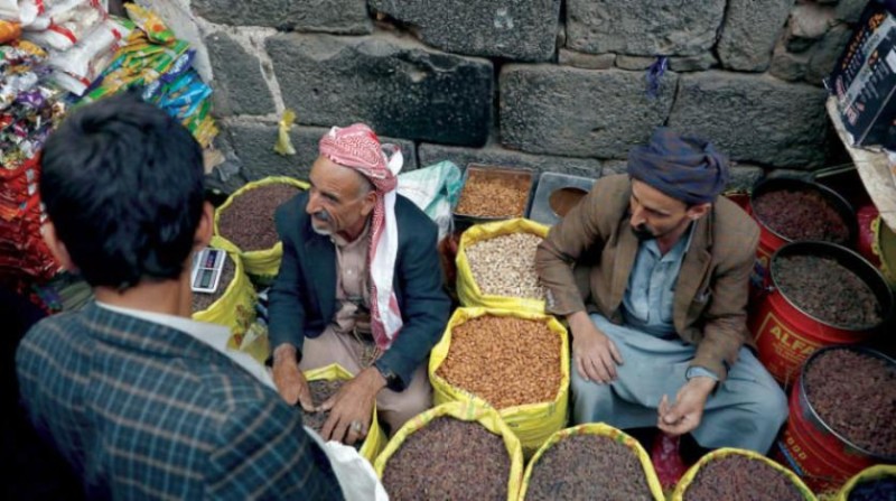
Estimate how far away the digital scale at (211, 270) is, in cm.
323.8
